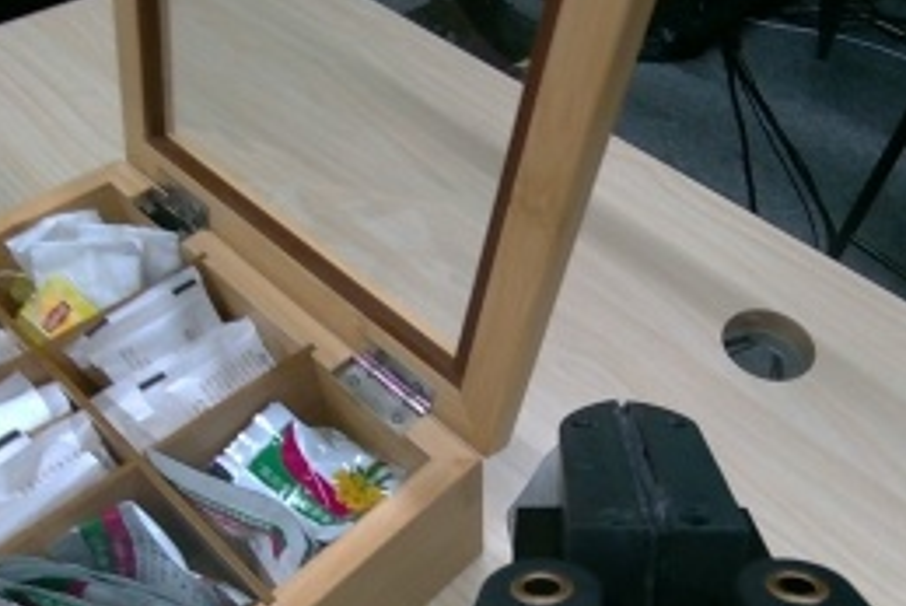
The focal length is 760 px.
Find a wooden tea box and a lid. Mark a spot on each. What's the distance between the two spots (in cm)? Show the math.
Wooden tea box: pixel (302, 176), depth: about 28.7 cm
Lid: pixel (383, 169), depth: about 27.2 cm
Difference across the image: about 3.4 cm
Depth difference = 28.7 - 27.2 = 1.5 cm
Total distance = sqrt(difference across the image^2 + depth difference^2) = sqrt(3.4^2 + 1.5^2) = 3.7 cm
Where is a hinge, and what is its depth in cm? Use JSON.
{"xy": [372, 376], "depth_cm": 27.9}
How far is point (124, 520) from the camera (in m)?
0.239
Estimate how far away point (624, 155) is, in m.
0.491
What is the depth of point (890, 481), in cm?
35.8
